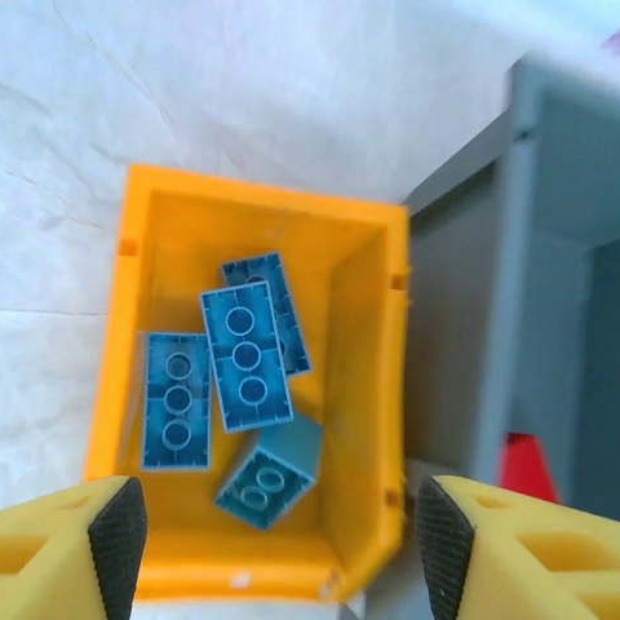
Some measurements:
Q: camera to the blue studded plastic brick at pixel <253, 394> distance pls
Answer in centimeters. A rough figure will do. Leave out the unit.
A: 23
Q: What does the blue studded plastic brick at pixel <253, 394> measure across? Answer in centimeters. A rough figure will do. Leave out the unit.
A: 3
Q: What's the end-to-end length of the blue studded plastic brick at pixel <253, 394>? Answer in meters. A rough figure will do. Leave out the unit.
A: 0.06
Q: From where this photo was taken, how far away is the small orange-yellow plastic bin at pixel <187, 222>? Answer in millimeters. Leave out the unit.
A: 226
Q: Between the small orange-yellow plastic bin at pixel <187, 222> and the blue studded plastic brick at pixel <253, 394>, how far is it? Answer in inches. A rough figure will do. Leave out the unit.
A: 3
